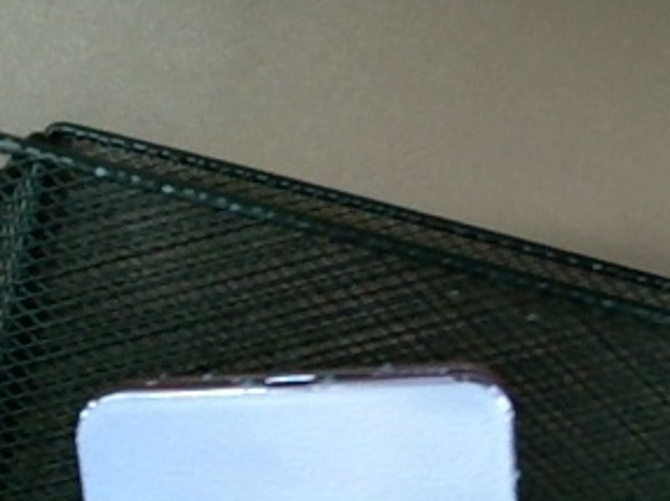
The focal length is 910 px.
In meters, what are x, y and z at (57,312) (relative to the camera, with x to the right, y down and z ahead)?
(-0.069, 0.016, 0.241)

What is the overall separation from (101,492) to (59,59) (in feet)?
0.41

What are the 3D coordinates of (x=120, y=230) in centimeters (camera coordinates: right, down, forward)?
(-5.2, -0.4, 23.6)

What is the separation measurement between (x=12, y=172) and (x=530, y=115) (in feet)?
0.41

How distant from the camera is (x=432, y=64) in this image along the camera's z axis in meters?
0.23

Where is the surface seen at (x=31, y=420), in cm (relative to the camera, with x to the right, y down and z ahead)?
(-7.7, 4.4, 24.4)

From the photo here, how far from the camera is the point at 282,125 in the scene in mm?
233

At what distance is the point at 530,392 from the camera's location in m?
0.23

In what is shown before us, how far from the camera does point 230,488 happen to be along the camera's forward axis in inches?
5.99

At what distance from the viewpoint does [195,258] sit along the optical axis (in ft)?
0.77

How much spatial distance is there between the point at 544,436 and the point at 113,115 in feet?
0.45

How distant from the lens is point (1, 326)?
235 millimetres

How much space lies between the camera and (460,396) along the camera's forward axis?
145mm

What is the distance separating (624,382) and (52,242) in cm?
14.8

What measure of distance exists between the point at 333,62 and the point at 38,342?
103 millimetres

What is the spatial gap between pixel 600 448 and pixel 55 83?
0.17m

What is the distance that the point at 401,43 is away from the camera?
0.23m

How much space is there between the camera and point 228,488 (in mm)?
152
